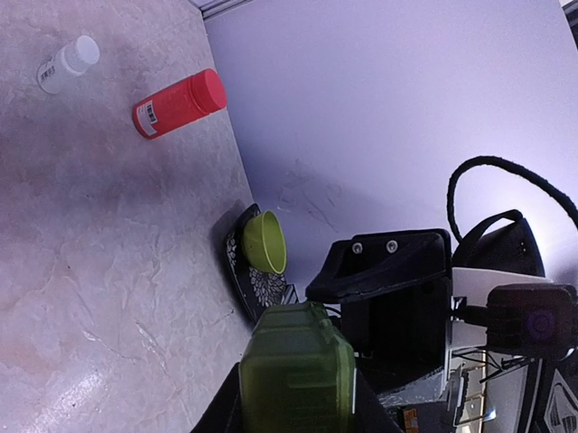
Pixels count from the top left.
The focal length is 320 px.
**Question:** If you push the red-orange bottle at pixel column 197, row 95 toward the centre of the photo, on which side of it are you, left or right?
**Answer:** Left

**Question:** If the image is turned a quarter turn clockwise, does the red-orange bottle at pixel column 197, row 95 end up higher or lower than the small white bottle at pixel column 77, row 56?
**Answer:** Lower

**Question:** If a robot cleared objects in order of distance from the camera, nearest first, would the small white bottle at pixel column 77, row 56 be cleared before the red-orange bottle at pixel column 197, row 95?
**Answer:** Yes

**Question:** To push the small white bottle at pixel column 77, row 56 off the farther of the photo's left and right edges, which side of it do I poke, right or left?
**Answer:** Left

